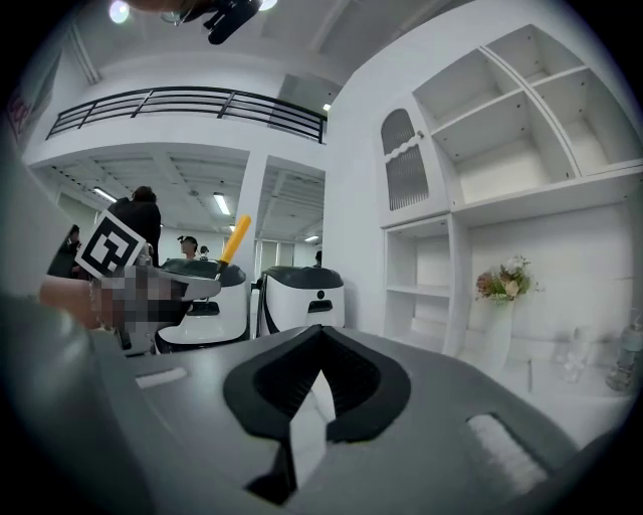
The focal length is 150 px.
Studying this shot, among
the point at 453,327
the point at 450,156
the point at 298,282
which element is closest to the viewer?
the point at 453,327

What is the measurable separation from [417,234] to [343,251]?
760 millimetres

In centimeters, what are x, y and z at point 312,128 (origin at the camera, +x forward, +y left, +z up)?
(196.7, 14.3, 194.2)

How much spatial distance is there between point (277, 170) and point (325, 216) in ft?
3.349

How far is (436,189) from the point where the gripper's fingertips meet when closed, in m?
0.542

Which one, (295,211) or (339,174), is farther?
(295,211)

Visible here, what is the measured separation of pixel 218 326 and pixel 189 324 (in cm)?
14.5

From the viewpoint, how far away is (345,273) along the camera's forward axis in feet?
4.215

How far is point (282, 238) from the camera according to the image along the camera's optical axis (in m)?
5.885

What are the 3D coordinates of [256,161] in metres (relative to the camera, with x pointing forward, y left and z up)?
(1.452, 0.722, 1.014)

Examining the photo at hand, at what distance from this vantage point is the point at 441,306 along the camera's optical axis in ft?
1.824

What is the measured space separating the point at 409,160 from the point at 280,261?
232.88 inches

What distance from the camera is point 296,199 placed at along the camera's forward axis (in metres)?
3.119

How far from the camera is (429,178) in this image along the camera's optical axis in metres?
0.421

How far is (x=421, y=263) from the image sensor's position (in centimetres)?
67.7

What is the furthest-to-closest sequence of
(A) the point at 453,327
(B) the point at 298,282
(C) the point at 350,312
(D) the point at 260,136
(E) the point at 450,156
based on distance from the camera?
(D) the point at 260,136 → (C) the point at 350,312 → (B) the point at 298,282 → (E) the point at 450,156 → (A) the point at 453,327

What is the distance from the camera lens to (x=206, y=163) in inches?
70.74

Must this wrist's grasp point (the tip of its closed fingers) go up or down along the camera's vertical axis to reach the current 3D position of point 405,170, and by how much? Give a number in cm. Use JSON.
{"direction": "up", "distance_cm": 37.9}

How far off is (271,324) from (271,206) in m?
2.939

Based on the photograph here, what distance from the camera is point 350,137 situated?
1.309 m

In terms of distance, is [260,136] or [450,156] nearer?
[450,156]

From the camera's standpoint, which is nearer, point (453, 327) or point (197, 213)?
point (453, 327)

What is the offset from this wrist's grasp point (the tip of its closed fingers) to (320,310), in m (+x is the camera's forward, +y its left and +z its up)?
(0.772, 0.000, -0.289)

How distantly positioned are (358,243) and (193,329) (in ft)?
3.799

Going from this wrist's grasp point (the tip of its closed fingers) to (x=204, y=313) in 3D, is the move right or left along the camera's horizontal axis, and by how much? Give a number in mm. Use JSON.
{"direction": "left", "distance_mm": 562}

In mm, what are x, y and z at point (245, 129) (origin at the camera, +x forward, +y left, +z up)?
(1372, 895, 1452)

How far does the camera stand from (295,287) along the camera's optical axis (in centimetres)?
83.3
